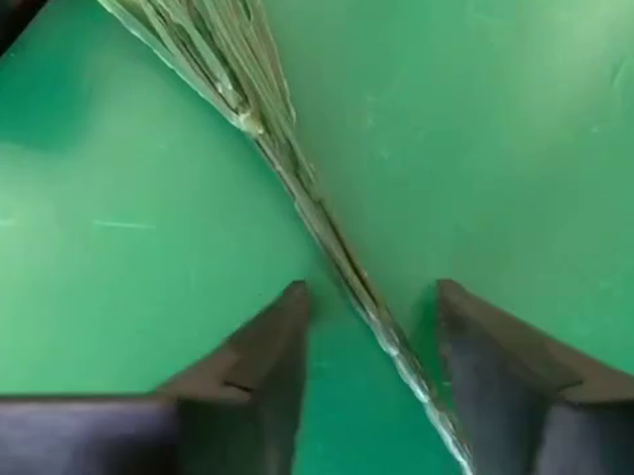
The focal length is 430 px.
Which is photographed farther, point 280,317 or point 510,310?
point 510,310

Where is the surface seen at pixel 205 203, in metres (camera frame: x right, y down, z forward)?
(-0.030, -0.009, 0.117)

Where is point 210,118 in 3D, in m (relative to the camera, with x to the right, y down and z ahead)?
(-0.030, -0.034, 0.121)

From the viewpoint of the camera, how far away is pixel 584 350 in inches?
4.06

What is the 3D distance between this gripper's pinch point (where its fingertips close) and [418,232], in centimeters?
2.4

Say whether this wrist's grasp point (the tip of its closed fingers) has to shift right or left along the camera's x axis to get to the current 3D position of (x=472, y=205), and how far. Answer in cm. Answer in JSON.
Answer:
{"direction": "right", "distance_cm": 2.9}

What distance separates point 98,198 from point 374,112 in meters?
0.08

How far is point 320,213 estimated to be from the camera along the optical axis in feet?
0.38

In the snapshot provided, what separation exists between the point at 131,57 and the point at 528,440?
13.2cm

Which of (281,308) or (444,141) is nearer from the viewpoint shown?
(281,308)

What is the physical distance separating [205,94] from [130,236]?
0.04 m

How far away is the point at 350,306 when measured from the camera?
0.366 feet

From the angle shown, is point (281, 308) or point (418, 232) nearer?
point (281, 308)

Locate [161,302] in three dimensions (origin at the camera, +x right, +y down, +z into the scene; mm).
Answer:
(-40, 17, 110)

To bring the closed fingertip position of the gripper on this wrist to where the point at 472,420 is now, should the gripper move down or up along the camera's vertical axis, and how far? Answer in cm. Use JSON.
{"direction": "down", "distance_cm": 1.9}

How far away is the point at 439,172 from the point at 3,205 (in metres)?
0.12

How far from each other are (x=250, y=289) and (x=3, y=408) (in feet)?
0.25

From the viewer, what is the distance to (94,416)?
0.04m

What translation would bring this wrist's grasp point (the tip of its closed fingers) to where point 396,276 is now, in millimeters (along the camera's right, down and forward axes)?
(9, -7, 3)

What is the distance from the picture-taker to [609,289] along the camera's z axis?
0.346ft

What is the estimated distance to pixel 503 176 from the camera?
113 millimetres

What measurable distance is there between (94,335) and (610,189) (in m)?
0.14

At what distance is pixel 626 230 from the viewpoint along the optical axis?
108 millimetres

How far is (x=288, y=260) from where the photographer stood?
0.11 metres

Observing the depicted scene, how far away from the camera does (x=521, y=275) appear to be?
4.22 inches
